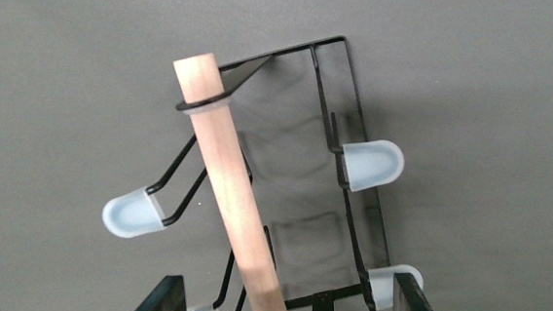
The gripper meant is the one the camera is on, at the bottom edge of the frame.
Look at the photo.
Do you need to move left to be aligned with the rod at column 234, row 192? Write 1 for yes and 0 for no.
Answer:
1
